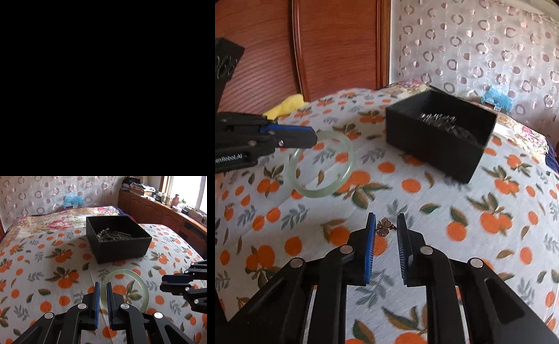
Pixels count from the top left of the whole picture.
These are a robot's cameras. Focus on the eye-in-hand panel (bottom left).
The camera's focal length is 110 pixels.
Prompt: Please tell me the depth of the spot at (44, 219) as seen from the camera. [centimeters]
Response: roughly 105.4 centimeters

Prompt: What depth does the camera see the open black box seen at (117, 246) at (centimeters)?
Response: roughly 20.8 centimeters

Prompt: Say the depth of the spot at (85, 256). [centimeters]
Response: roughly 24.0 centimeters

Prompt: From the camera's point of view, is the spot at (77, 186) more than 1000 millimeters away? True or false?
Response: true

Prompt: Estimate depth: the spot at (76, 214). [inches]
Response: roughly 46.5 inches

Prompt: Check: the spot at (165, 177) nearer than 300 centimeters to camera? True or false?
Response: true

